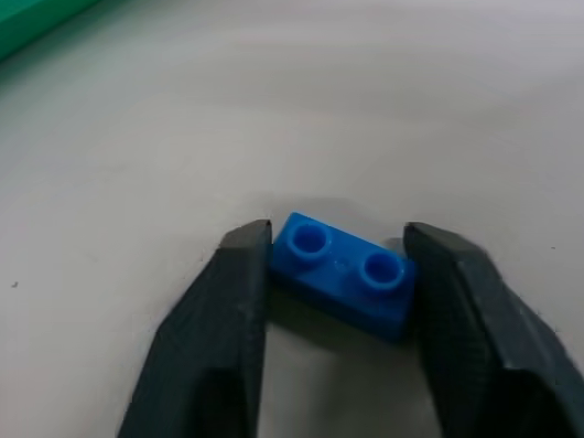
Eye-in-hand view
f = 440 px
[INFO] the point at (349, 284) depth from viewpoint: 9 cm.
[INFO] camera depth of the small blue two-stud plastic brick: 9 cm.
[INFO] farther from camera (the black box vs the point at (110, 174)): No black box in view.
